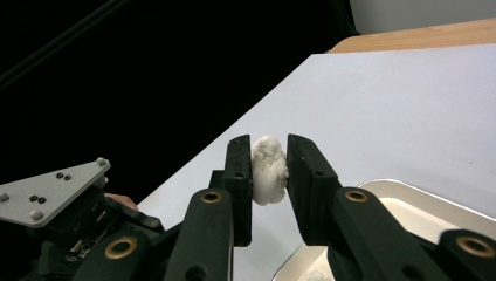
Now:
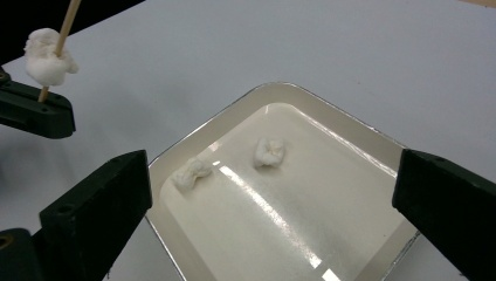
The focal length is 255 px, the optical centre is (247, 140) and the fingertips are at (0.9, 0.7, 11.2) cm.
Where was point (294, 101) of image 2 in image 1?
[397, 195]
